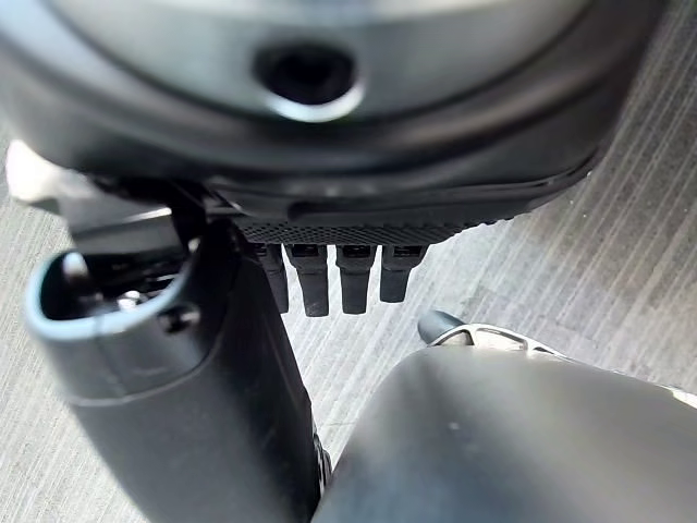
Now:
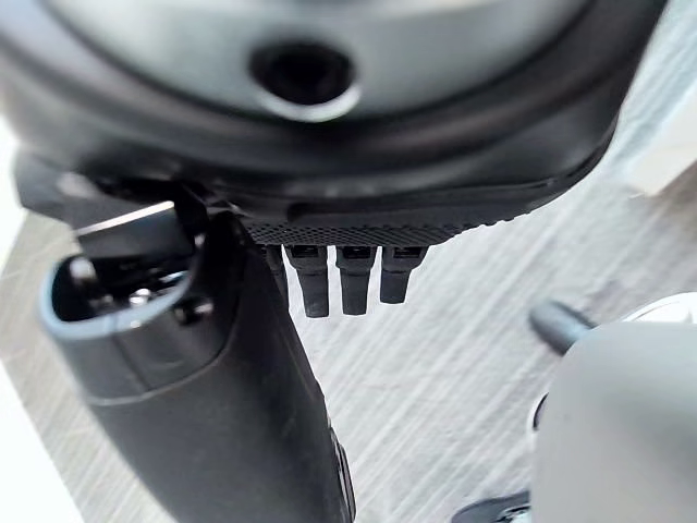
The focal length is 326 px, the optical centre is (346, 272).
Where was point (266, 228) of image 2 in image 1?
on the gripper
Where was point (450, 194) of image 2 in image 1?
on the gripper
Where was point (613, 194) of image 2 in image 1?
hidden
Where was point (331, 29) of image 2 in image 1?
moved
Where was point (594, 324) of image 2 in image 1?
hidden
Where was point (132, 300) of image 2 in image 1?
moved
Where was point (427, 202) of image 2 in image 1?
on the gripper
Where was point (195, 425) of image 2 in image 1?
moved
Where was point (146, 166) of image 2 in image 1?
on the gripper
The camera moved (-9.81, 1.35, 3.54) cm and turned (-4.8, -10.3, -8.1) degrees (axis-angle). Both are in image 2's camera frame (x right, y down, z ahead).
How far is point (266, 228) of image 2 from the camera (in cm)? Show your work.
Match in image 1: it moves with the camera, so can't triangulate
Estimated depth ≈ 8.2 cm
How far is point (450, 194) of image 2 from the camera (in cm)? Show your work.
Match in image 1: it moves with the camera, so can't triangulate
Estimated depth ≈ 6.5 cm
